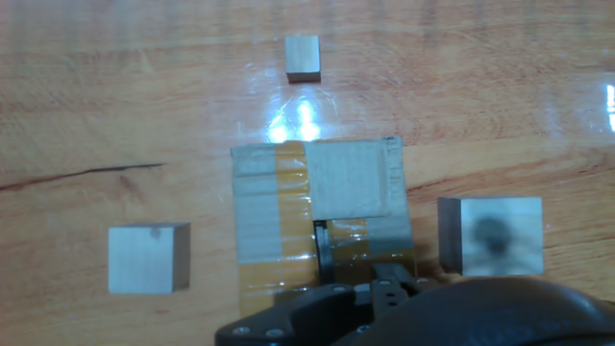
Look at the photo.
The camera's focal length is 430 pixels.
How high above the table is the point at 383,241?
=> About 112mm
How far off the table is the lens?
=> About 382mm
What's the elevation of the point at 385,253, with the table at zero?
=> About 112mm
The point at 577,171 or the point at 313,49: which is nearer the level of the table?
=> The point at 577,171
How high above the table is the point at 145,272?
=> About 48mm
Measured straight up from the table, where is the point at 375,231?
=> About 112mm
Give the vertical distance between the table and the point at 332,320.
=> About 250mm
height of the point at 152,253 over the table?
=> About 48mm
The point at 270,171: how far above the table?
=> About 115mm
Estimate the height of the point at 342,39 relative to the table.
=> About 0mm
